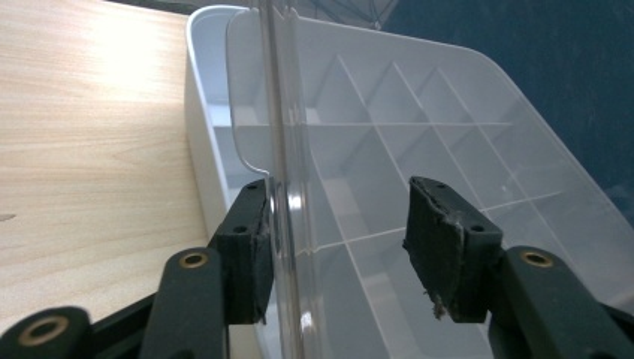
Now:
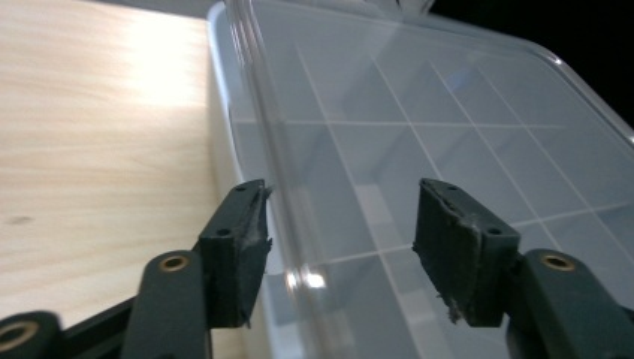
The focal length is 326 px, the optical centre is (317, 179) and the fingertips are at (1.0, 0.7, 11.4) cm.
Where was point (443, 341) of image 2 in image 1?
[401, 316]
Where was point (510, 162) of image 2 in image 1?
[463, 156]
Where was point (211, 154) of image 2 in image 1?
[189, 150]
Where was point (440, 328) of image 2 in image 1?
[400, 308]
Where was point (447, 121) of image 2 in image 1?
[408, 121]
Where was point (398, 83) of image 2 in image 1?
[364, 86]
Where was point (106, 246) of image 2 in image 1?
[92, 240]
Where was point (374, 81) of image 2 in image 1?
[343, 85]
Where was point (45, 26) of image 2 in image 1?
[13, 19]
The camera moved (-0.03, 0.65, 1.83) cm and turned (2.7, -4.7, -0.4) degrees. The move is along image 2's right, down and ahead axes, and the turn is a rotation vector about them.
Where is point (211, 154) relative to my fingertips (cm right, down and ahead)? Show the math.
In image 1: (189, 150)
Lens distortion: small
With the camera's turn undone = (189, 150) rotated by (-2.7, 4.7, 0.4) degrees = (219, 165)
Parallax in y = 165 - 154 = 11 px
Pixels from centre = 165 - 179 = -14 px
Depth = (focal length × move down - pixels from centre × move ahead) / parallax = (326 × 0.65 - (-14) × 1.83) / 11 = (211.9 - (-25.62)) / 11 = 237.52 / 11 = 21.6 cm
Right of the camera = (x - centre x) × depth / focal length = (211 - 317) × 21.6 / 326 = -7.0 cm
Down from the camera = (y - centre y) × depth / focal length = (154 - 179) × 21.6 / 326 = -1.7 cm
Offset = (right, down, depth) - fingertips = (-7.0, -1.7, 21.6) - (1.0, 0.7, 11.4) = (-8.0, -2.4, 10.2) cm
Would the fingertips close on that exact spot? no
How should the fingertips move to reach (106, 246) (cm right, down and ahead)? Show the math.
In image 1: (92, 240)
Lens distortion: small
With the camera's turn undone = (92, 240) rotated by (-2.7, 4.7, 0.4) degrees = (127, 251)
Parallax in x = 127 - 106 = 21 px
Pixels from centre = 127 - 317 = -190 px
Depth = (focal length × move right - pixels from centre × move ahead) / parallax = (326 × (-0.03) - (-190) × 1.83) / 21 = (-9.78 - (-347.7)) / 21 = 337.92 / 21 = 16.1 cm
Right of the camera = (x - centre x) × depth / focal length = (106 - 317) × 16.1 / 326 = -10.4 cm
Down from the camera = (y - centre y) × depth / focal length = (246 - 179) × 16.1 / 326 = 3.3 cm
Offset = (right, down, depth) - fingertips = (-10.4, 3.3, 16.1) - (1.0, 0.7, 11.4) = (-11.4, 2.6, 4.7) cm
Would the fingertips close on that exact spot? no
